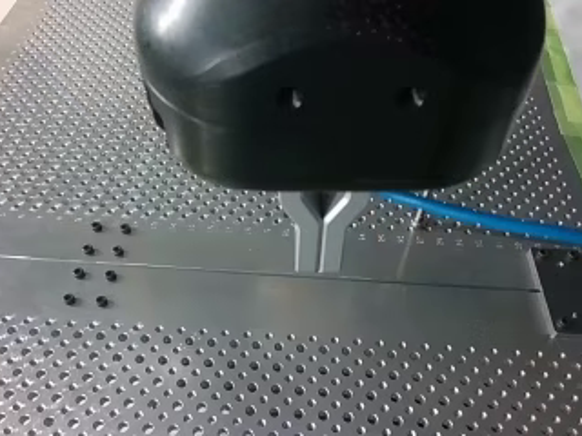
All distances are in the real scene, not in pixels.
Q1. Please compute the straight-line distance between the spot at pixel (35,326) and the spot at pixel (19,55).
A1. 458 mm

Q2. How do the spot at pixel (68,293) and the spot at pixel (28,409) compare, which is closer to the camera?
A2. The spot at pixel (28,409)

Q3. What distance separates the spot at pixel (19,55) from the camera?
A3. 777 mm

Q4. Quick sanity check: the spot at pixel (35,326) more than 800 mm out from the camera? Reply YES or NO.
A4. NO

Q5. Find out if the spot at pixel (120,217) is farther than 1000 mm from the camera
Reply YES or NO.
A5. NO

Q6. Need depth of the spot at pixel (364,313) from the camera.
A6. 516 mm

